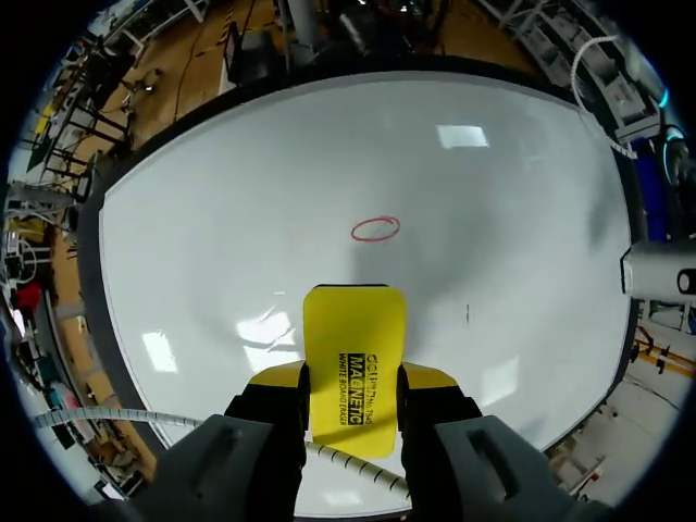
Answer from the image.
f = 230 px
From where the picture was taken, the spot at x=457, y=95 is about 6.6 inches away.
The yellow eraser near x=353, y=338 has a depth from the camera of 4.2 inches.
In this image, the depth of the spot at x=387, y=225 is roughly 7.0 inches.
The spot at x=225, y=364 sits 7.3 inches from the camera.
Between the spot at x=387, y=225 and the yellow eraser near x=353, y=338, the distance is 4.0 inches.
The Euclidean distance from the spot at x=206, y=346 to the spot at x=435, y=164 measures 10.8 inches.
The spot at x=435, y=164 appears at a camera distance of 6.9 inches.
